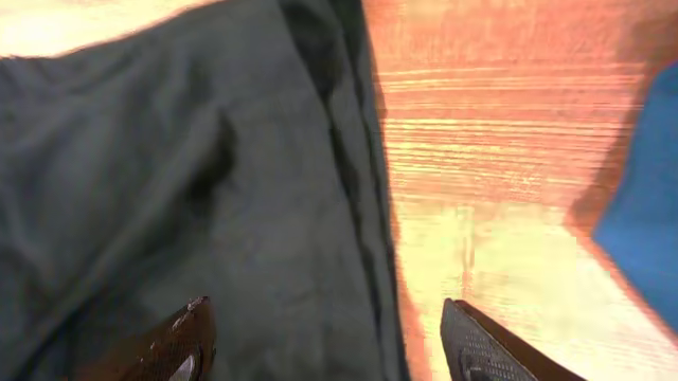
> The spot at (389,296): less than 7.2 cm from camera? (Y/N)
N
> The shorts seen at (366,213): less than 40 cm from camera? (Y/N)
Y
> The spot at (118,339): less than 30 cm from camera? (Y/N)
Y
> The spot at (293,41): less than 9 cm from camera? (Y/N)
N
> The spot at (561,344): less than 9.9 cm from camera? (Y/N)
N
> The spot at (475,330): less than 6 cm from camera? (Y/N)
N
